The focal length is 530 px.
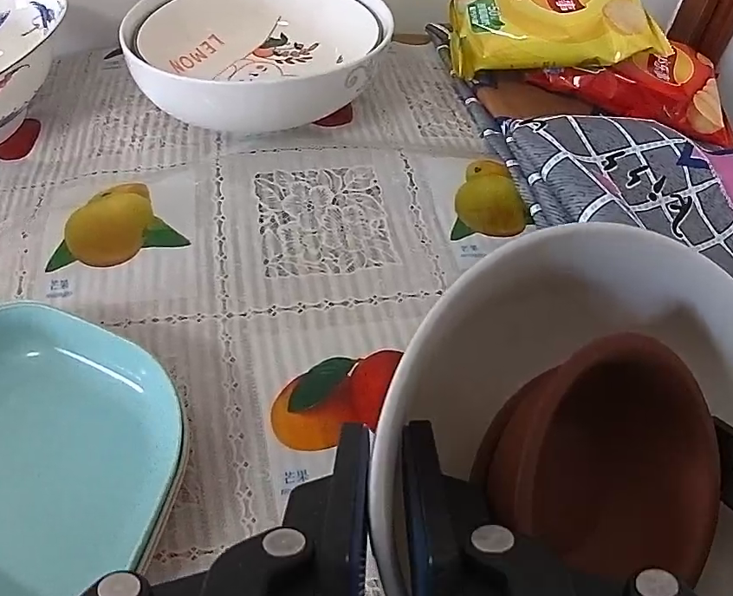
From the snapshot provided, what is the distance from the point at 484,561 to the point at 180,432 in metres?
0.151

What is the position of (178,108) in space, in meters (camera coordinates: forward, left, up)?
(0.310, 0.120, 0.120)

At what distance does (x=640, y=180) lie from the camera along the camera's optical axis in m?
0.338

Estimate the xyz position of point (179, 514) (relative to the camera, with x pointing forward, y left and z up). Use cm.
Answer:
(21.8, 8.5, -9.7)

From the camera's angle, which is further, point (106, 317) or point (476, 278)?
point (106, 317)

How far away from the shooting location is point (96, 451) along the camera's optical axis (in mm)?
216

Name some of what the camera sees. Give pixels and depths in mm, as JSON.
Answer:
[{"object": "large white bowl", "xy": [574, 298], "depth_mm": 129}, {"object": "folded checked cloth", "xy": [670, 203], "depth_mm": 339}, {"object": "table", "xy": [306, 220], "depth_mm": 321}]

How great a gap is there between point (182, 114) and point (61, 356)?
0.171 meters

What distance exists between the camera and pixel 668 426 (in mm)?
116

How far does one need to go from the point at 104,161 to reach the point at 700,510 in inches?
14.77

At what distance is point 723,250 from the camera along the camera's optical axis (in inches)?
12.87

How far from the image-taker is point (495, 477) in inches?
4.07

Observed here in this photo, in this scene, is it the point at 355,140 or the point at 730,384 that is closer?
the point at 730,384

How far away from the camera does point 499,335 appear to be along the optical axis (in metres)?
0.122

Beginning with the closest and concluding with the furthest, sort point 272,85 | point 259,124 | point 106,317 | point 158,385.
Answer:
point 158,385 → point 106,317 → point 272,85 → point 259,124

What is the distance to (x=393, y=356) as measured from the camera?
278 mm

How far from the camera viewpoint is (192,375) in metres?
0.255

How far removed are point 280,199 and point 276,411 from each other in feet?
0.444
